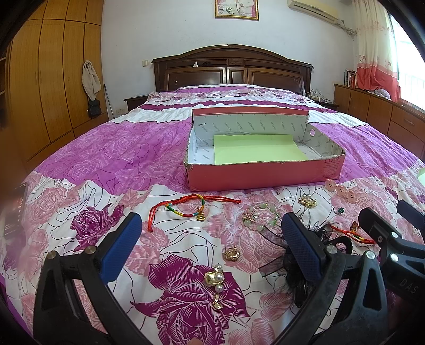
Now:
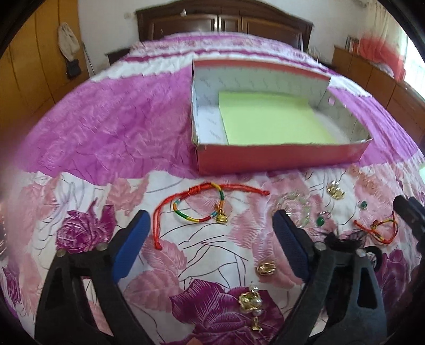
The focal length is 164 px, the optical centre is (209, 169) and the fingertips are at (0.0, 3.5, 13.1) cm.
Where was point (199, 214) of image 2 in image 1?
[184, 213]
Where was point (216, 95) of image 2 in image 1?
[212, 137]
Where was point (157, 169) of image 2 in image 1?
[159, 183]
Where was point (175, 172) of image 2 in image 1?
[172, 187]
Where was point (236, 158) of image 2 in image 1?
[216, 176]
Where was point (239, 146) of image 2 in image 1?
[217, 165]
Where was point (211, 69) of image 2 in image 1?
[206, 115]
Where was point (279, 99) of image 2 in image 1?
[266, 137]
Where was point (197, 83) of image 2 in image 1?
[196, 128]
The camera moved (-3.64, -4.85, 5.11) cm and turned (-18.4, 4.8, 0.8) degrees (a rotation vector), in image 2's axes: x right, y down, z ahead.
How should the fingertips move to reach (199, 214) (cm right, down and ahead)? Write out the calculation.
In image 1: (184, 213)
Lens distortion: small
With the camera's turn undone = (184, 213) rotated by (18.4, -4.8, -0.8) degrees = (171, 160)
Disparity in y = 160 - 214 = -54 px
Pixels from centre = 160 - 169 = -9 px
Depth = (focal length × move down - pixels from centre × move ahead) / disparity = (164 × (-4.85) - (-9) × 5.11) / (-54) = (-795.4 - (-45.99)) / (-54) = -749.41 / (-54) = 13.9 cm
Right of the camera = (x - centre x) × depth / focal length = (199 - 209) × 13.9 / 164 = -0.8 cm
Down from the camera = (y - centre y) × depth / focal length = (214 - 169) × 13.9 / 164 = 3.8 cm
From the fingertips = (right, down, depth) - fingertips = (-0.8, 3.8, 13.9) - (0.0, 3.5, 13.1) = (-0.8, 0.3, 0.8) cm
Would the fingertips close on that exact spot? maybe
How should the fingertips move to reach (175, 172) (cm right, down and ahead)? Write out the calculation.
In image 1: (172, 187)
Lens distortion: small
With the camera's turn undone = (172, 187) rotated by (18.4, -4.8, -0.8) degrees = (156, 134)
Disparity in y = 134 - 172 = -38 px
Pixels from centre = 134 - 169 = -35 px
Depth = (focal length × move down - pixels from centre × move ahead) / disparity = (164 × (-4.85) - (-35) × 5.11) / (-38) = (-795.4 - (-178.85)) / (-38) = -616.55 / (-38) = 16.2 cm
Right of the camera = (x - centre x) × depth / focal length = (175 - 209) × 16.2 / 164 = -3.4 cm
Down from the camera = (y - centre y) × depth / focal length = (172 - 169) × 16.2 / 164 = 0.3 cm
From the fingertips = (right, down, depth) - fingertips = (-3.4, 0.3, 16.2) - (0.0, 3.5, 13.1) = (-3.4, -3.2, 3.1) cm
Would the fingertips close on that exact spot? no
